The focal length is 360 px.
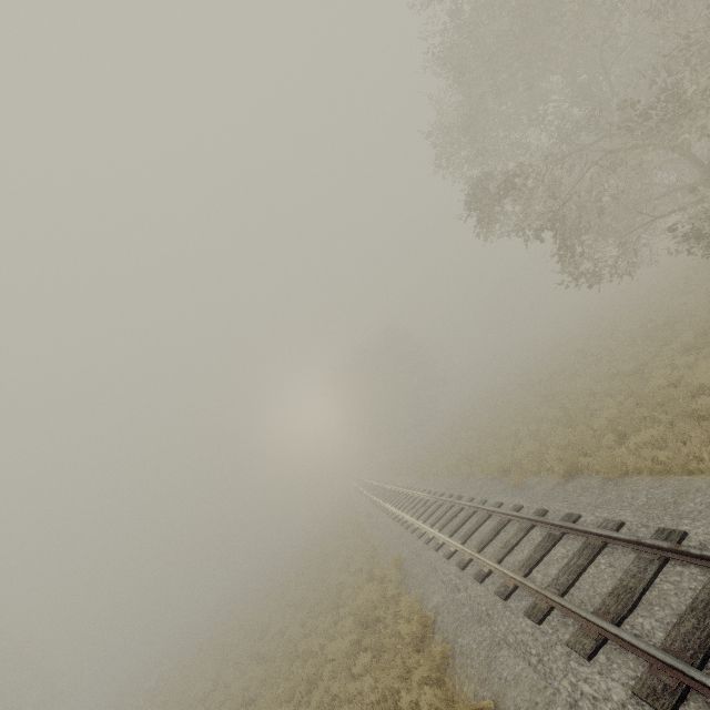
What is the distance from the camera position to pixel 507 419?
76.5ft

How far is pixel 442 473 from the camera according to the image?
22547 mm

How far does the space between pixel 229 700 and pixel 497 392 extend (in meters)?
31.4

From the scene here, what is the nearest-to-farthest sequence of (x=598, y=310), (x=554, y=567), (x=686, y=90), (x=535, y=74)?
(x=554, y=567) < (x=686, y=90) < (x=535, y=74) < (x=598, y=310)

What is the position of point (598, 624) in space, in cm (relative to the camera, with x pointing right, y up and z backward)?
(341, -376, -496)

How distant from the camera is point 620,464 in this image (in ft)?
27.9

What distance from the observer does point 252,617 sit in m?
26.3

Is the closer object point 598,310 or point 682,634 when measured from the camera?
point 682,634

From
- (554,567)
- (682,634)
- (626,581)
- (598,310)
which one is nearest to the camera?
(682,634)

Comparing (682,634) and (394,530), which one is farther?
(394,530)

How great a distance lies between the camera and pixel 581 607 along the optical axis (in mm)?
5727

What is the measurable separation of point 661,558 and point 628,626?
1.18m

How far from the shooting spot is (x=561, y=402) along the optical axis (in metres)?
16.9

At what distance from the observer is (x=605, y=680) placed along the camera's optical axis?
14.8 feet

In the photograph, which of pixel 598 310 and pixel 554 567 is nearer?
pixel 554 567

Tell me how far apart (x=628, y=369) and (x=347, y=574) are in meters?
16.1

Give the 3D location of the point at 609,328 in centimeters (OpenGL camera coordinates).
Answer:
(1754, 180, -2445)

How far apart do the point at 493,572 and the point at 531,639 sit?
2.49 metres

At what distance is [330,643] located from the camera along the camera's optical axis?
11781mm

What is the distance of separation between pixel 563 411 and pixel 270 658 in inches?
676
